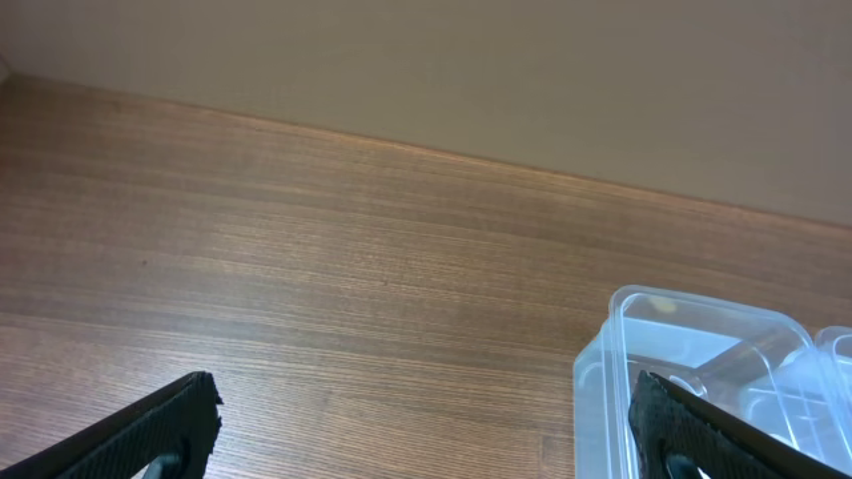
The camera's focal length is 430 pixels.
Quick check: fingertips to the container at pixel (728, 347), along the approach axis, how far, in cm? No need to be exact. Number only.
18
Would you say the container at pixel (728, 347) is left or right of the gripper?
right
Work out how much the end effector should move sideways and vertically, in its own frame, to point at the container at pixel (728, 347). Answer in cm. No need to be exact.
right: 23 and down: 14
